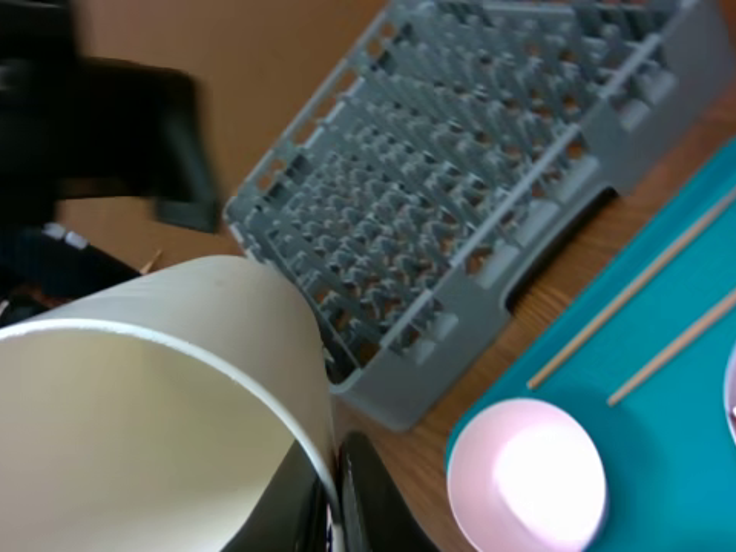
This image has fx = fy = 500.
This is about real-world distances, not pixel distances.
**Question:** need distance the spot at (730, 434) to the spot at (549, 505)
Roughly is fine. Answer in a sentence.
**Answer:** The vector from the spot at (730, 434) to the spot at (549, 505) has a length of 13cm.

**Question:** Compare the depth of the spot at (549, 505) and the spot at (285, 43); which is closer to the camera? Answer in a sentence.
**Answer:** Of the spot at (549, 505) and the spot at (285, 43), the one in front from the camera's view is the spot at (549, 505).

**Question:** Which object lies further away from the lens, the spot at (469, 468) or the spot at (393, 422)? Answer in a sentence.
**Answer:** Of the spot at (469, 468) and the spot at (393, 422), the camera is farther from the spot at (393, 422).

